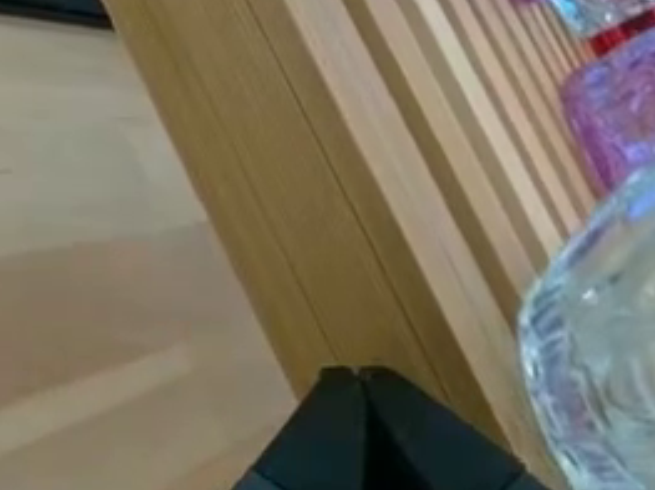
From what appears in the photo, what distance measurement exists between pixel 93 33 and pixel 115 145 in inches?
2.30

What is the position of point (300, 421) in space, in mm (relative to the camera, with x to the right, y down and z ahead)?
(-3, 19, 86)

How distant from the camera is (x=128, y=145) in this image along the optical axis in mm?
343

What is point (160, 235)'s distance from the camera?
0.34m

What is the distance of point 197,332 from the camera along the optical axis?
329 mm

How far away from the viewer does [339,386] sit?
0.10 m

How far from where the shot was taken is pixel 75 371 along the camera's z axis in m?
0.27

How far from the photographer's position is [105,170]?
1.062 feet

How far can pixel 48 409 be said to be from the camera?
252 millimetres

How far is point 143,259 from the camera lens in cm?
31.9

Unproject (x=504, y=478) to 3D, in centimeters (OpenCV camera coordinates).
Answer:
(1.6, 2.1, 7.4)

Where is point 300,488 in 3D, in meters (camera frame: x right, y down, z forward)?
(-0.002, 0.021, 0.069)

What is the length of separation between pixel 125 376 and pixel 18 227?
65 mm

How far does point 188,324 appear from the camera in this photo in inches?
12.77

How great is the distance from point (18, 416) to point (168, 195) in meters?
0.13
